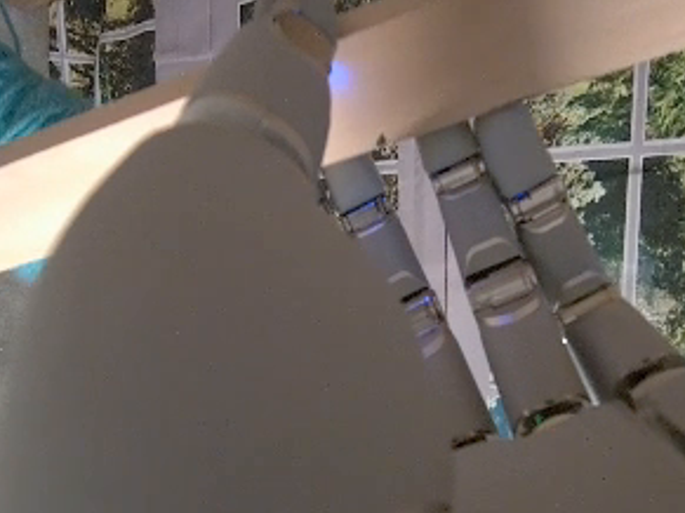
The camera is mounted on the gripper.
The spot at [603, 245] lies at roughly 42.6 centimeters from the camera.
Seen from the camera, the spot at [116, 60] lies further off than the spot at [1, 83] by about 52.5 centimeters.
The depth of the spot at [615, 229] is 42.0 centimeters.
